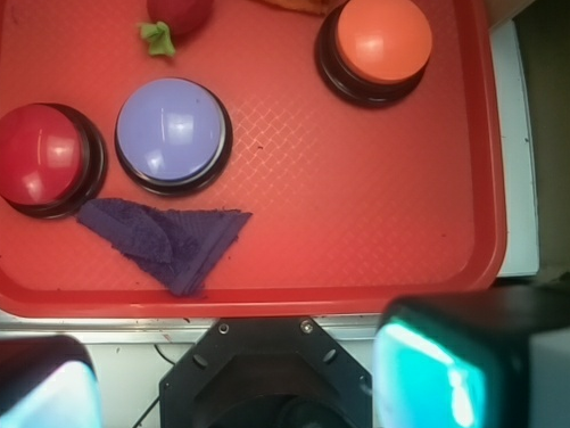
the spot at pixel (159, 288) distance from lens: 28.3 cm
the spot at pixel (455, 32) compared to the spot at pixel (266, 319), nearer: the spot at pixel (266, 319)
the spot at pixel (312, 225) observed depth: 30.2 cm
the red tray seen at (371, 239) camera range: 30.8 cm
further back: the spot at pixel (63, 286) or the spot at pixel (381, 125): the spot at pixel (381, 125)
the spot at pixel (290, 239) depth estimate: 29.9 cm
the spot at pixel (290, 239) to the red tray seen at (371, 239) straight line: 6.5 cm
